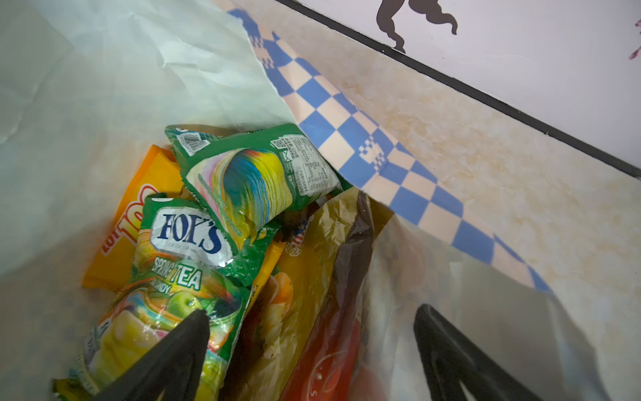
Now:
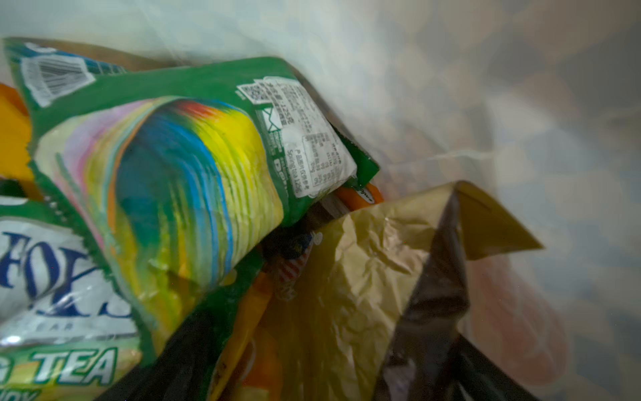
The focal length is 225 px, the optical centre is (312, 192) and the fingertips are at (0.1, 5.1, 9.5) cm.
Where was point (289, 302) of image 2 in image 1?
[297, 256]
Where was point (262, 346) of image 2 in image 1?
[281, 282]
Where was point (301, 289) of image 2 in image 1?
[303, 247]
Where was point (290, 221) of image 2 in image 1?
[297, 206]
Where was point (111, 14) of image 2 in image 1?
[210, 112]
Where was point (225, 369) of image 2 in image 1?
[257, 287]
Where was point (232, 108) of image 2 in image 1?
[268, 151]
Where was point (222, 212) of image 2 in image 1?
[264, 195]
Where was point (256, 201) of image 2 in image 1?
[279, 192]
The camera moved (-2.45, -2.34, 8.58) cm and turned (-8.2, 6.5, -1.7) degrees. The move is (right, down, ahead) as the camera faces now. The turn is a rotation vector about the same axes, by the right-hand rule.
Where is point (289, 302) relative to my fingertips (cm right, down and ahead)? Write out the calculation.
In image 1: (297, 256)
Lens distortion: small
With the camera's turn undone = (297, 256) rotated by (8.2, -6.5, 1.7) degrees = (270, 222)
Disparity in y = 222 - 302 = -80 px
Pixels from centre = 222 - 192 = 30 px
Depth = (focal length * move down - pixels from centre * move ahead) / disparity = (225 * (-2.34) - 30 * 8.58) / (-80) = (-526.5 - 257.4) / (-80) = -783.9 / (-80) = 9.8 cm
Right of the camera ≈ -1.0 cm
Down from the camera ≈ 4.5 cm
Offset = (right, down, depth) - fingertips = (-1.0, 4.5, 9.8) - (0.1, 5.1, 9.5) = (-1.1, -0.6, 0.3) cm
Between the fingers? maybe
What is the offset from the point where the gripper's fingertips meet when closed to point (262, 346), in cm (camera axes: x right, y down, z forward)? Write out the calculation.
In image 1: (281, 282)
Lens distortion: small
With the camera's turn undone = (281, 282) rotated by (8.2, -6.5, 1.7) degrees = (254, 247)
Disparity in y = 247 - 346 = -99 px
Pixels from centre = 247 - 192 = 55 px
Depth = (focal length * move down - pixels from centre * move ahead) / disparity = (225 * (-2.34) - 55 * 8.58) / (-99) = (-526.5 - 471.9) / (-99) = -998.4 / (-99) = 10.1 cm
Right of the camera ≈ -2.3 cm
Down from the camera ≈ 6.4 cm
Offset = (right, down, depth) - fingertips = (-2.3, 6.4, 10.1) - (0.1, 5.1, 9.5) = (-2.4, 1.3, 0.6) cm
Between the fingers? maybe
